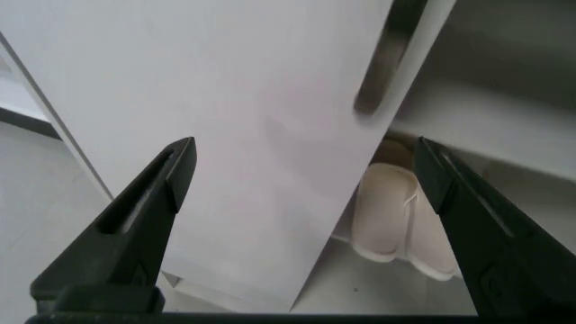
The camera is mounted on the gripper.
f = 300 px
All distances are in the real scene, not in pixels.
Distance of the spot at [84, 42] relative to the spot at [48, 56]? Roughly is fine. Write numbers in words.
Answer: fifty-eight millimetres
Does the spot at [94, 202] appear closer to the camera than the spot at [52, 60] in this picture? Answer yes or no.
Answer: no
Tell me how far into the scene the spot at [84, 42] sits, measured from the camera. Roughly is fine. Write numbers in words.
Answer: two hundred eighty-six millimetres
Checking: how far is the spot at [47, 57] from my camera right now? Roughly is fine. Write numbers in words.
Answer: three hundred eight millimetres
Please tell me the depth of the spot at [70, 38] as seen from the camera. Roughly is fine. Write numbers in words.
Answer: two hundred eighty-five millimetres
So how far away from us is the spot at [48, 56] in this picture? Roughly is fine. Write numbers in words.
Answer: three hundred eight millimetres
